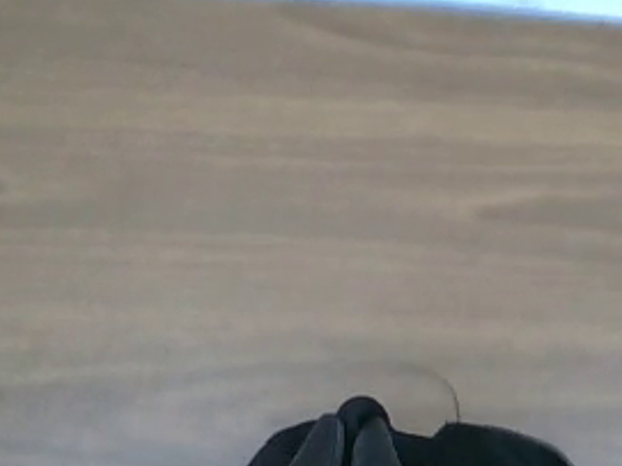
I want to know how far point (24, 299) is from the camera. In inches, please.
~11.0 inches

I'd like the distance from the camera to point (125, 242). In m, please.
~0.283 meters

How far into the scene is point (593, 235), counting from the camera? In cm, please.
~27.9 centimeters

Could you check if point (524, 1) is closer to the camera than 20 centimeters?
No

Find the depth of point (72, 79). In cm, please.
~30.0 centimeters

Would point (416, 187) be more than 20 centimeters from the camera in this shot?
Yes

